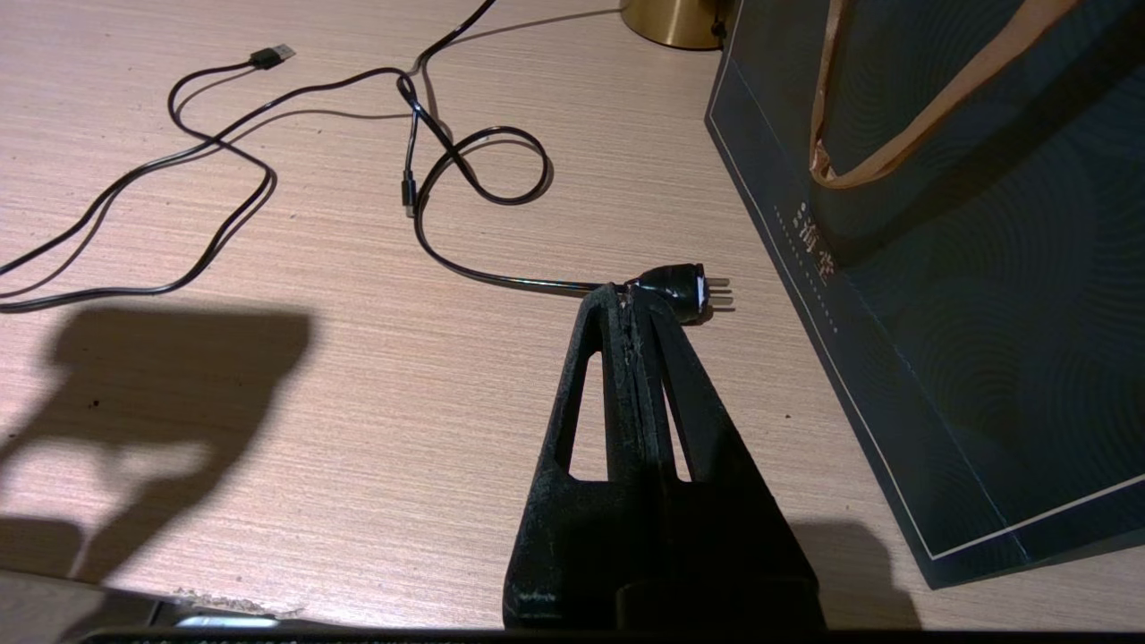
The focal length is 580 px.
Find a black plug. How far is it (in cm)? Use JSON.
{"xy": [677, 283], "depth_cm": 32.8}
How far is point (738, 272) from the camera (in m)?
0.361
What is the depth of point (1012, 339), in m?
0.202
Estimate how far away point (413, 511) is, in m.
0.273
